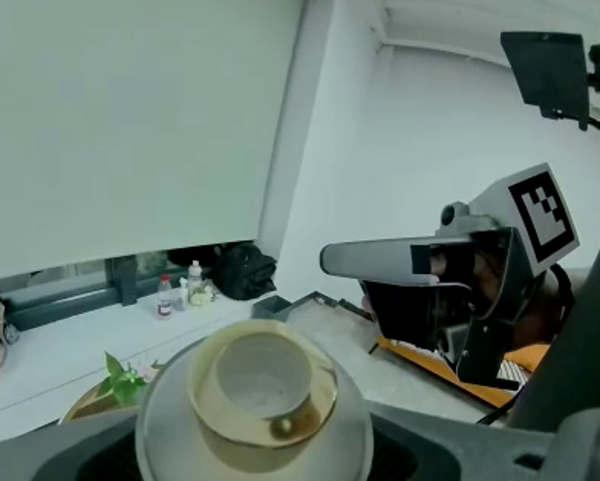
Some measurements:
Q: What is the depth value of point <141, 323>? Measure in cm. Answer in a sentence.
A: Its depth is about 84 centimeters.
Q: Depth comparison between point <415, 184> and point <161, 216>: which is farther? Answer in a sentence.
A: I'd go with point <415, 184>.
Q: Not the pixel distance, the real one: how far is point <141, 323> from point <161, 216>? Measure in cm. Tell me briefly.
A: Straight line: 51 centimeters.
Q: More than 300 centimeters between the camera and point <323, 147>? Return a boolean.
A: False
Q: Find the depth of point <325, 152>. Measure in cm. Tell me briefly.
A: Depth: 170 centimeters.
